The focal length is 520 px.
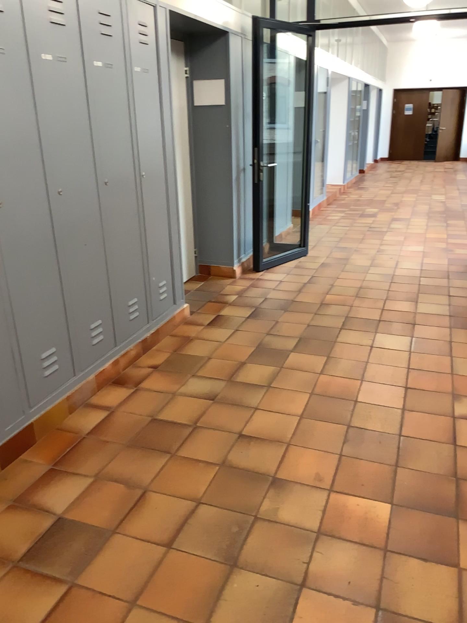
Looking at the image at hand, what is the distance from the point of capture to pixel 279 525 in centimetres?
200

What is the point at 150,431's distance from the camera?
2.63m

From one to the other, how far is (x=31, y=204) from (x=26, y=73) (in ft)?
1.87

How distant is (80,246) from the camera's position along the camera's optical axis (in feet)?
9.12

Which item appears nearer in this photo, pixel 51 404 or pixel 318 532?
pixel 318 532

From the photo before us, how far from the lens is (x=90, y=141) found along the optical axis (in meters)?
2.77

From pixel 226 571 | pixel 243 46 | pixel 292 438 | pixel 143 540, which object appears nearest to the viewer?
pixel 226 571

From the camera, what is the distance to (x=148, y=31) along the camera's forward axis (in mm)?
3170

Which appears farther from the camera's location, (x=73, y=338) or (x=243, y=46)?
(x=243, y=46)

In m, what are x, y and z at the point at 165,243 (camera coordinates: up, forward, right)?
(0.44, 3.68, -0.48)

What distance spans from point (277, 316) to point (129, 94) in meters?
1.93

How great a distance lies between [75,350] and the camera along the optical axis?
2850 millimetres

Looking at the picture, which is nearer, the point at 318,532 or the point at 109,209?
the point at 318,532

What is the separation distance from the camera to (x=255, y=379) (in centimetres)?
311

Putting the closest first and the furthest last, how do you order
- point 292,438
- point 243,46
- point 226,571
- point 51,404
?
point 226,571
point 292,438
point 51,404
point 243,46

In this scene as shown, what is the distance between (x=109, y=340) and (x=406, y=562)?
2053mm

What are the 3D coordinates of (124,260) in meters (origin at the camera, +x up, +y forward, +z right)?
(0.28, 3.22, -0.68)

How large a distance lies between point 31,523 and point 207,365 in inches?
58.8

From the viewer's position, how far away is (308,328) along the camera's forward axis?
3826 mm

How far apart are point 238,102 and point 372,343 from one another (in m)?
2.60

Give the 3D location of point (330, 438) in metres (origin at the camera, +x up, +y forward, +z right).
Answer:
(-0.65, 2.53, 0.48)

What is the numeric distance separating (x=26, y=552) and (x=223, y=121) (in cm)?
387

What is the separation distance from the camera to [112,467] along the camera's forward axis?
7.72 ft
